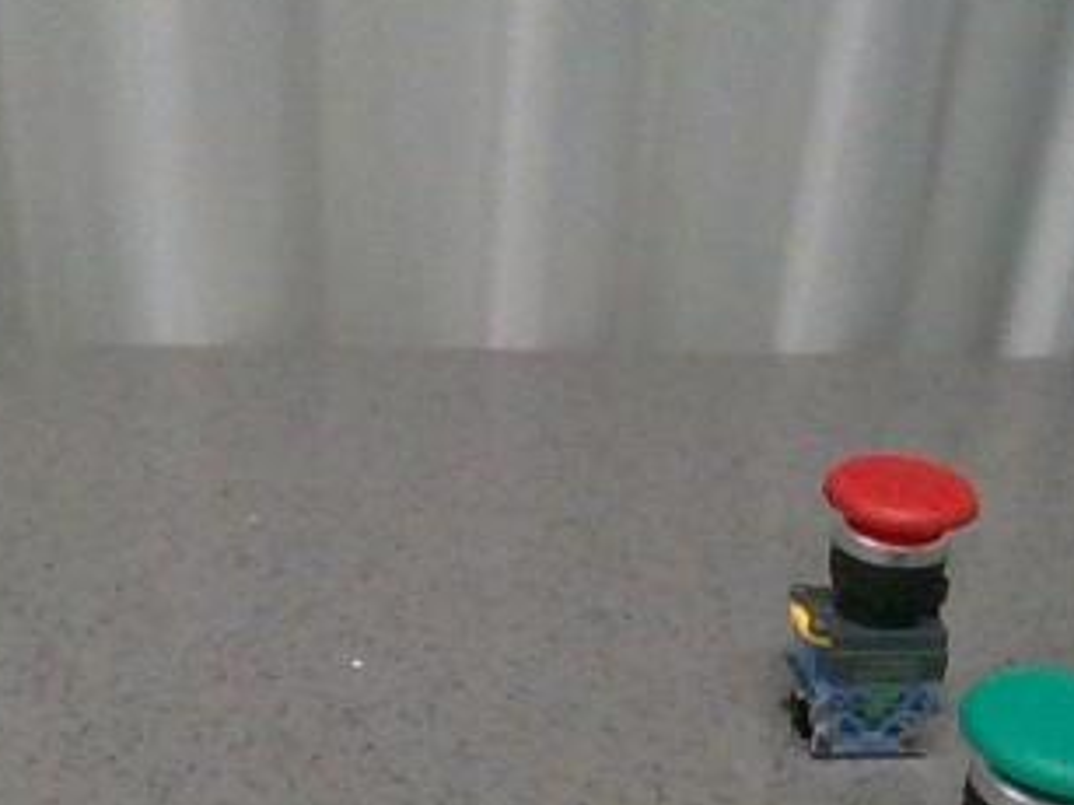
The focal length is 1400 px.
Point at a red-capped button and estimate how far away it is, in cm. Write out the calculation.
Position in the image: (897, 502)
Edges: (823, 485), (974, 515)
Span in the image = √((974 - 823)² + (515 - 485)²) = 154 px
Real span ≈ 3.7 cm
Distance = focal length · real span / span in the image = 1400 · 3.7 / 154 = 33.6 cm
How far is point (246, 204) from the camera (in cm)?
65.5
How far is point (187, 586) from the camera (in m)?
0.468
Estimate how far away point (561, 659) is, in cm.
42.8
